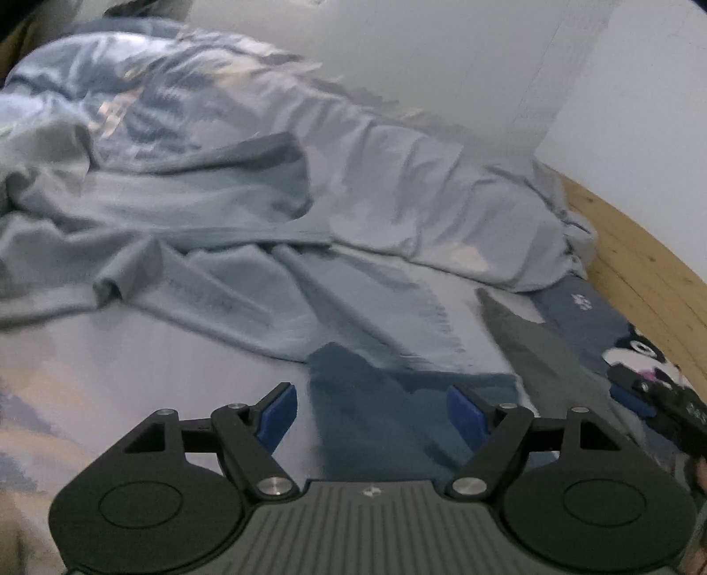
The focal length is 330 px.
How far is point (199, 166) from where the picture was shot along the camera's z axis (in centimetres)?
38.7

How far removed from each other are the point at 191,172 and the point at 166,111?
0.25 metres

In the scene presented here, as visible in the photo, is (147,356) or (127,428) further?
(147,356)

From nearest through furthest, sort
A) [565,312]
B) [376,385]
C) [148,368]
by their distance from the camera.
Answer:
[148,368], [376,385], [565,312]

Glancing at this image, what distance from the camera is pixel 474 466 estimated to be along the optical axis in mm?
65

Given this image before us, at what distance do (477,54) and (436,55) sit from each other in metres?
0.19

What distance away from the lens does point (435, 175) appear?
0.75 m

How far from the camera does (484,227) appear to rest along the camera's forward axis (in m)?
0.77

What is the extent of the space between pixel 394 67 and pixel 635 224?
1.01 meters

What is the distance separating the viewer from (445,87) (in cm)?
104.8

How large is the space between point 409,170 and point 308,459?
0.68 metres

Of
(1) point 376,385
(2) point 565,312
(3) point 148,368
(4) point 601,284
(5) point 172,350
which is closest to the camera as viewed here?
(3) point 148,368

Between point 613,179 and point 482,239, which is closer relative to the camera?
point 482,239

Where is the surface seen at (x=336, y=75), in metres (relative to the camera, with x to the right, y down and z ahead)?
(-0.106, -0.694, 0.802)

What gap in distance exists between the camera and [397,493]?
6.1cm

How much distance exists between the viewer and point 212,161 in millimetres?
392

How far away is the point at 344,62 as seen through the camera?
0.91m

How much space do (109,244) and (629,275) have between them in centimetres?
123.4

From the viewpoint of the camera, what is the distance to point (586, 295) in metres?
0.77

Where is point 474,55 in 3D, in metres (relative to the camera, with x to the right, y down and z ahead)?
(0.409, -1.004, 0.972)

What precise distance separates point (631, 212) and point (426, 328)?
1045mm

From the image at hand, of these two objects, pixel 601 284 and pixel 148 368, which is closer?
pixel 148 368

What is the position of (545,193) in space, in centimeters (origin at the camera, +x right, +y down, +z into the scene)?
(63.6, -42.2, 103.7)
